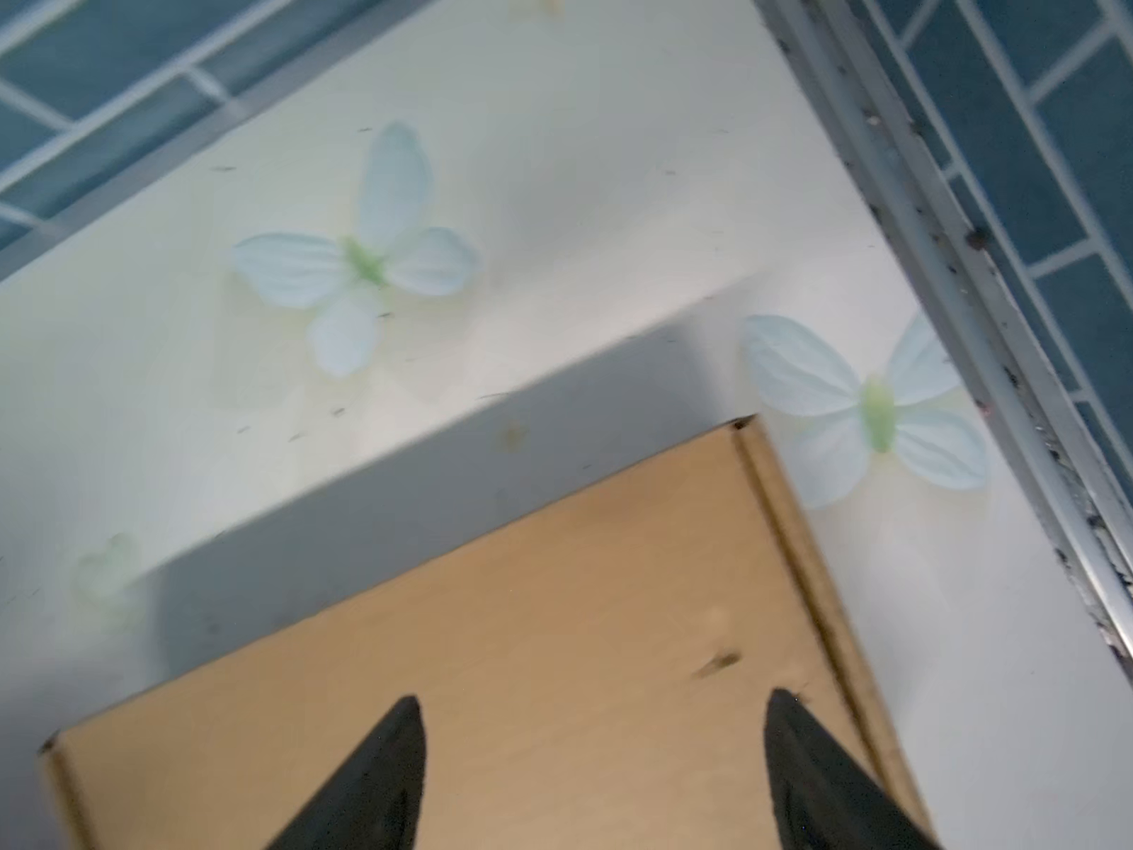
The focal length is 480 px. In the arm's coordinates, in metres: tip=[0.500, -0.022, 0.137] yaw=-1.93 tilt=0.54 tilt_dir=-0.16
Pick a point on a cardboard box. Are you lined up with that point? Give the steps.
Cardboard box: pixel (593, 644)
Going straight down, the gripper lands at: (607, 614)
Offset right in the picture ≈ -0.005 m
Offset up in the picture ≈ -0.010 m
Picture right, in the arm's axes = (cos(yaw), sin(yaw)) = (cos(-1.93), sin(-1.93)) = (-0.352, -0.936)
Picture up, in the arm's axes = (-sin(yaw), cos(yaw)) = (0.936, -0.352)
Move = offset right × picture right + offset up × picture up = -0.005 × (-0.352, -0.936) + (-0.010) × (0.936, -0.352) = (-0.008, 0.008) m
Goal = tip + move = (0.500, -0.022) + (-0.008, 0.008) = (0.492, -0.014) m
Distance to move = √((-0.008)² + 0.008²) = 0.011 m
Lined up (within 0.02 m)? 0.011 < 0.02, so yes
